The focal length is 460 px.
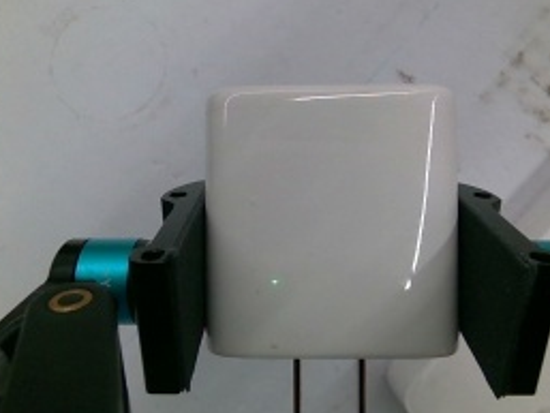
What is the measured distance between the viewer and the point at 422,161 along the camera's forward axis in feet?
0.291

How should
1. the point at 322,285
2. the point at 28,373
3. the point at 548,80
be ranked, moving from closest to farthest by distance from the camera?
the point at 28,373 → the point at 322,285 → the point at 548,80

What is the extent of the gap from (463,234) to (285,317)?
3.9cm

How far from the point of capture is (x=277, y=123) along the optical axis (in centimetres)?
9.0

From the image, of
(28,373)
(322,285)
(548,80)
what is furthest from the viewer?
(548,80)

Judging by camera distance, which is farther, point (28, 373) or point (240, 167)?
point (240, 167)

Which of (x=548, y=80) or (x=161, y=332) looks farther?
(x=548, y=80)

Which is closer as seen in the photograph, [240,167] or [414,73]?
[240,167]

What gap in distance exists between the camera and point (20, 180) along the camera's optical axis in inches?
7.60

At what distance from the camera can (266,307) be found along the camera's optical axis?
9.0 cm

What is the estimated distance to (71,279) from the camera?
0.268 ft

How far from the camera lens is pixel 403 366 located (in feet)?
0.536

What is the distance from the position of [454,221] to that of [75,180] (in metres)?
0.155

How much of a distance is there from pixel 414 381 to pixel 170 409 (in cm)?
9.4

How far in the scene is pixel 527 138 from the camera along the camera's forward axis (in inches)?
7.15

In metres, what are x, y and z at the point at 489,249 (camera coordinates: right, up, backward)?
(0.037, -0.007, -0.079)

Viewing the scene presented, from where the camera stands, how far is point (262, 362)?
0.180 meters

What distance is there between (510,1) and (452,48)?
3.1cm

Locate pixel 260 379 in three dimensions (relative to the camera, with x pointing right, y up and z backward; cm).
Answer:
(-0.6, -6.7, -17.9)

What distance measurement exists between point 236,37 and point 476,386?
0.158 metres

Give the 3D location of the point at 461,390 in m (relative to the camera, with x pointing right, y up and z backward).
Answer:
(0.060, -0.059, -0.147)

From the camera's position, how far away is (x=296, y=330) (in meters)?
0.090

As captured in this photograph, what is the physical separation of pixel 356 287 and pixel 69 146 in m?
0.151
